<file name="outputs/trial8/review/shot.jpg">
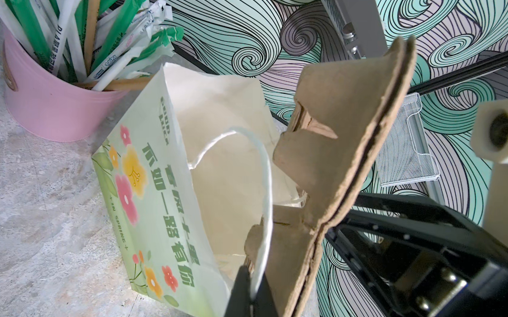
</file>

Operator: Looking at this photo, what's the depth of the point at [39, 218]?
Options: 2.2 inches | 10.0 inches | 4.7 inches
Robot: 10.0 inches
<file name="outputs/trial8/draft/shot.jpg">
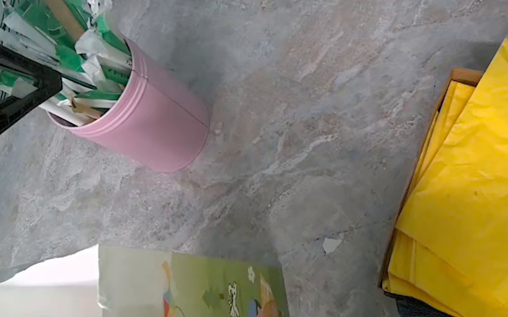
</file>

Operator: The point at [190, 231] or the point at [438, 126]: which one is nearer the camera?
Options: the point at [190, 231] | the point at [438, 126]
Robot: the point at [438, 126]
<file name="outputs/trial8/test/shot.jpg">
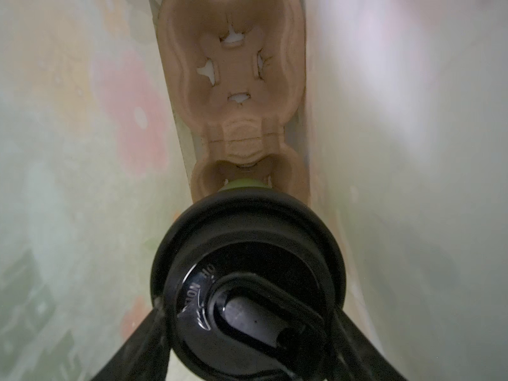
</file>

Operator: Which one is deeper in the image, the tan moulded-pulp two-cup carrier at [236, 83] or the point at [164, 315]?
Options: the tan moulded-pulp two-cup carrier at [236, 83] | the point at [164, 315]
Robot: the tan moulded-pulp two-cup carrier at [236, 83]
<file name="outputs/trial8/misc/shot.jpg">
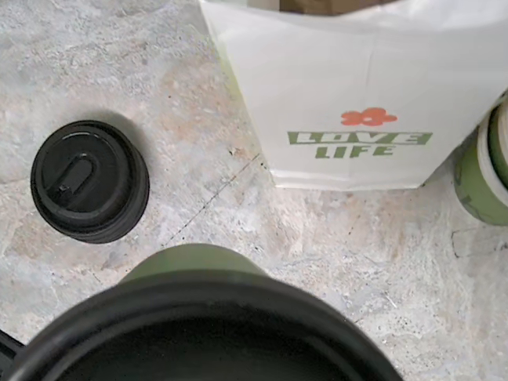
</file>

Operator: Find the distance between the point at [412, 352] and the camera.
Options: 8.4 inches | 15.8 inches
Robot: 15.8 inches
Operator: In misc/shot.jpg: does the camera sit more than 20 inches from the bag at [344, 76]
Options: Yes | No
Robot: No
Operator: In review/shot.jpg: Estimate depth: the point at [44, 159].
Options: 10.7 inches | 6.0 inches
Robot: 10.7 inches
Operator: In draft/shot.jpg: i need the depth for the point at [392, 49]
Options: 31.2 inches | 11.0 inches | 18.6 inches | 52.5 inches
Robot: 18.6 inches
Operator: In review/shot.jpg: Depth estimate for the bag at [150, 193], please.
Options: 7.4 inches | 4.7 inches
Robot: 7.4 inches
